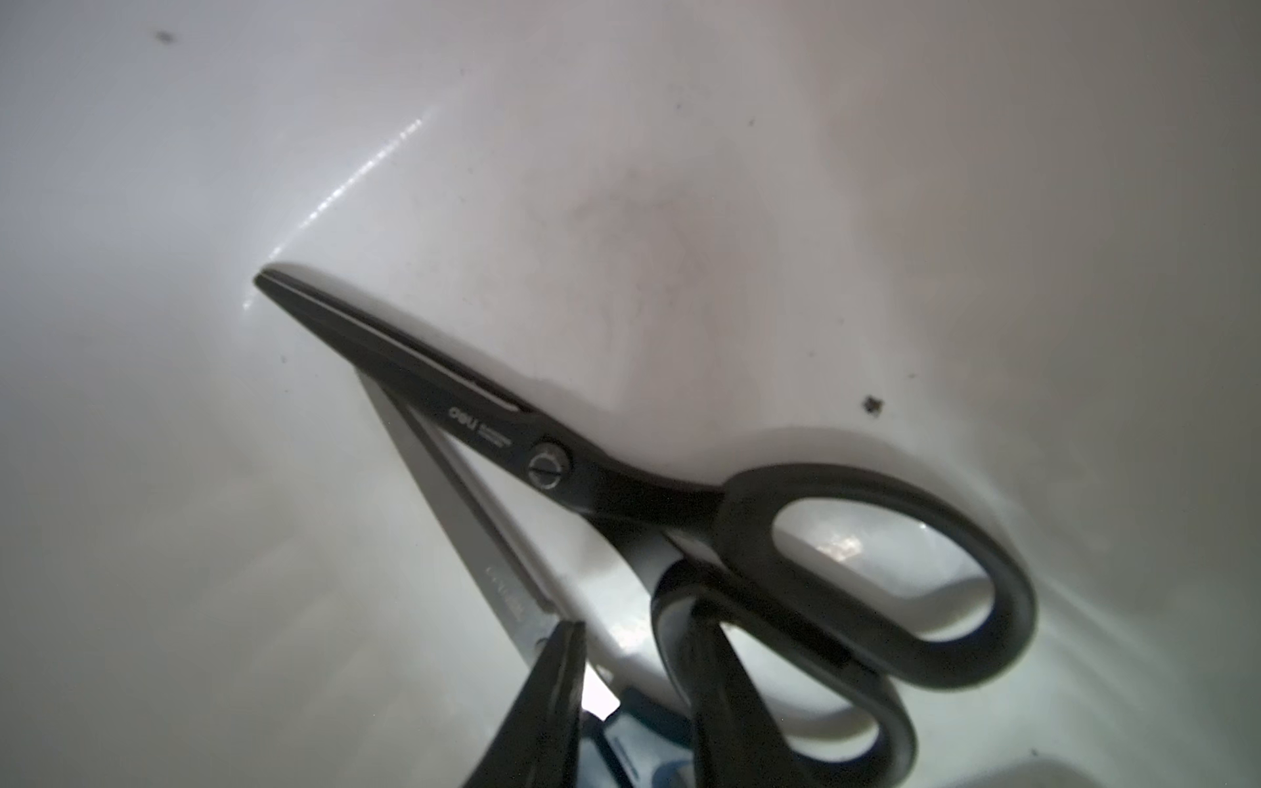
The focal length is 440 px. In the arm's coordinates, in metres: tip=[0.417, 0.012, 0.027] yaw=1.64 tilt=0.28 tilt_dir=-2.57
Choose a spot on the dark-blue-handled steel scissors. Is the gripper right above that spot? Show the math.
Dark-blue-handled steel scissors: at (449, 505)
Where the gripper would land: (637, 596)
Offset right in the picture ≈ -0.048 m
Offset up in the picture ≈ 0.019 m
Picture right, in the arm's axes = (cos(yaw), sin(yaw)) = (cos(1.64), sin(1.64)) = (-0.069, 0.998)
Picture up, in the arm's axes = (-sin(yaw), cos(yaw)) = (-0.998, -0.069)
Move = offset right × picture right + offset up × picture up = -0.048 × (-0.069, 0.998) + 0.019 × (-0.998, -0.069) = (-0.016, -0.049) m
Goal = tip + move = (0.417, 0.012) + (-0.016, -0.049) = (0.401, -0.037) m
Length of the move = √((-0.016)² + (-0.049)²) = 0.052 m
Lined up (within 0.02 m)? 0.052 ≥ 0.02, so no
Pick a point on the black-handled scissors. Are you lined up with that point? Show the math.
Black-handled scissors: at (546, 471)
Where the gripper would land: (637, 596)
Offset right in the picture ≈ -0.020 m
Offset up in the picture ≈ 0.032 m
Picture right, in the arm's axes = (cos(yaw), sin(yaw)) = (cos(1.64), sin(1.64)) = (-0.069, 0.998)
Picture up, in the arm's axes = (-sin(yaw), cos(yaw)) = (-0.998, -0.069)
Move = offset right × picture right + offset up × picture up = -0.020 × (-0.069, 0.998) + 0.032 × (-0.998, -0.069) = (-0.031, -0.022) m
Goal = tip + move = (0.417, 0.012) + (-0.031, -0.022) = (0.386, -0.010) m
Length of the move = √((-0.031)² + (-0.022)²) = 0.038 m
Lined up (within 0.02 m)? 0.038 ≥ 0.02, so no
